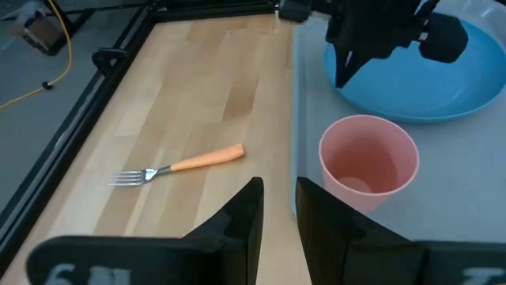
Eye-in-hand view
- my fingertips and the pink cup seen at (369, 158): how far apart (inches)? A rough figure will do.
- ~8 inches
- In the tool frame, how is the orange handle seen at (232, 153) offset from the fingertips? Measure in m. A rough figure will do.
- Left 0.04 meters; down 0.08 meters; forward 0.25 meters
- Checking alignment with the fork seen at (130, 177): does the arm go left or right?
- Left
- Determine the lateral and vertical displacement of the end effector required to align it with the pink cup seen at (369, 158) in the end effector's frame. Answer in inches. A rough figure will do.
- Right 4 inches; down 2 inches
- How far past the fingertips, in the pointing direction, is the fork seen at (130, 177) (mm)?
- ~254 millimeters
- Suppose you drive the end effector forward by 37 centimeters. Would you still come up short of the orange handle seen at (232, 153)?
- No
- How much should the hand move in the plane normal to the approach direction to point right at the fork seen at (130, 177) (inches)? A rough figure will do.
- Left 8 inches; down 5 inches
